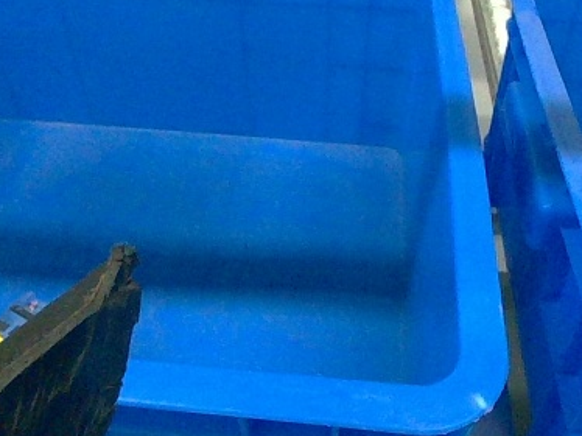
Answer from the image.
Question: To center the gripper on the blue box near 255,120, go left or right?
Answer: To center on the blue box near 255,120, the arm must translate left.

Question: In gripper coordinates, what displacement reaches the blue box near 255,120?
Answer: In the tool frame, the offset from the fingertips to the blue box near 255,120 is 7.7 cm to the left, 17.3 cm down and 37.4 cm forward.

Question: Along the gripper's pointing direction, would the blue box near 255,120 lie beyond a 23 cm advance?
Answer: yes

